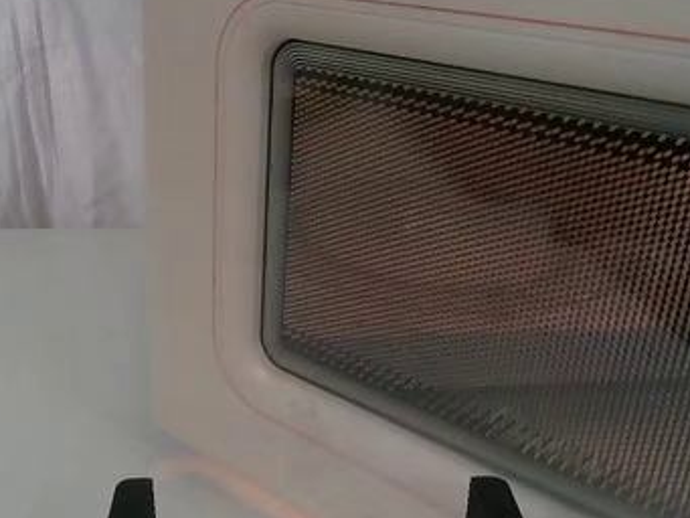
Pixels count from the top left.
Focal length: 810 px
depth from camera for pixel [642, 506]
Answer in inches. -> 10
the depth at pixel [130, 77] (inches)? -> 25
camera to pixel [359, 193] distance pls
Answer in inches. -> 10
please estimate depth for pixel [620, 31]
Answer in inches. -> 8
